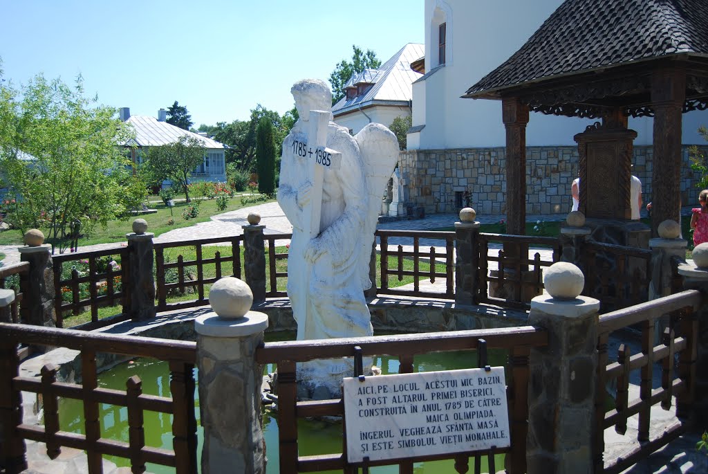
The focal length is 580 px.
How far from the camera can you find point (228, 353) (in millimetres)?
2945

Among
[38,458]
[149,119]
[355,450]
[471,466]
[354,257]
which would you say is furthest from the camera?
[149,119]

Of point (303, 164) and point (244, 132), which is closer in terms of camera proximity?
point (303, 164)

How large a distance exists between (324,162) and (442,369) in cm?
311

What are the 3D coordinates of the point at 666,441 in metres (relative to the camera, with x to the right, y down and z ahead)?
(2.24, 1.46, 4.15)

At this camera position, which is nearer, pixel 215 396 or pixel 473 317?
pixel 215 396

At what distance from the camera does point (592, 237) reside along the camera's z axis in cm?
858

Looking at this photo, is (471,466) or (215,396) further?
(471,466)

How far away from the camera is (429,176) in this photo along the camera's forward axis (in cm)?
2317

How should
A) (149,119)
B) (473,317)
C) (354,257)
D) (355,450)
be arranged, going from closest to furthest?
(355,450) → (354,257) → (473,317) → (149,119)

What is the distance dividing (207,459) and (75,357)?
4.28 meters

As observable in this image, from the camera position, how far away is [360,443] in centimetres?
297

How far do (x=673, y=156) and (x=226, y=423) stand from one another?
655 centimetres

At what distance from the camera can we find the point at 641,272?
22.8 ft

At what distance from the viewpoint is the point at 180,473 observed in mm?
3193

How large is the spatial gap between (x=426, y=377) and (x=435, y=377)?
0.05 m

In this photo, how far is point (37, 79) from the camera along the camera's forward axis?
12.0 metres

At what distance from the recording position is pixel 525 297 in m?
8.31

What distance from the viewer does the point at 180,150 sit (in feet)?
126

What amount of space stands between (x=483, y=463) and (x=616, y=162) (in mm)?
5593

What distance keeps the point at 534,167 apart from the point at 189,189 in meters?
25.1

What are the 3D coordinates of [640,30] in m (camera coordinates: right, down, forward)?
(3.75, -2.71, 7.59)

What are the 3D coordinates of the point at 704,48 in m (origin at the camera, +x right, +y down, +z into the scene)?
(4.13, -2.22, 6.83)
